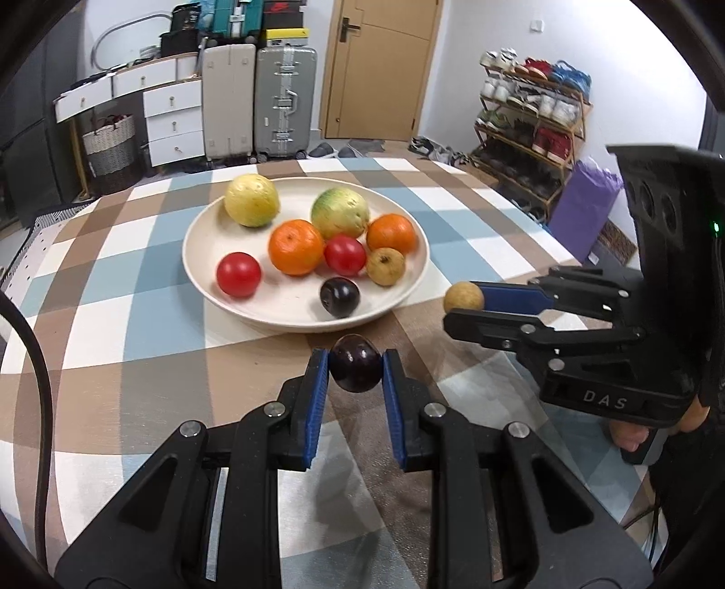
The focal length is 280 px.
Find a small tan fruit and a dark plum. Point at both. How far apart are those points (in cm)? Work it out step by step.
Small tan fruit: at (385, 267), depth ≈ 19.6 cm
Dark plum: at (355, 373), depth ≈ 11.3 cm
Difference across the image ≈ 5.4 cm
Depth difference = 19.6 − 11.3 = 8.3 cm
Total distance = √(difference across the image² + depth difference²) = √(5.4² + 8.3²) = 9.9 cm
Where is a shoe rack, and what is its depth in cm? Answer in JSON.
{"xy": [530, 135], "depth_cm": 116.7}
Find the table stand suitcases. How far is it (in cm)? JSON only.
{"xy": [258, 99], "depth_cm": 124.3}
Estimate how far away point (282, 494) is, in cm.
10.3
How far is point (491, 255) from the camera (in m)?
0.28
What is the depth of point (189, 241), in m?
0.19
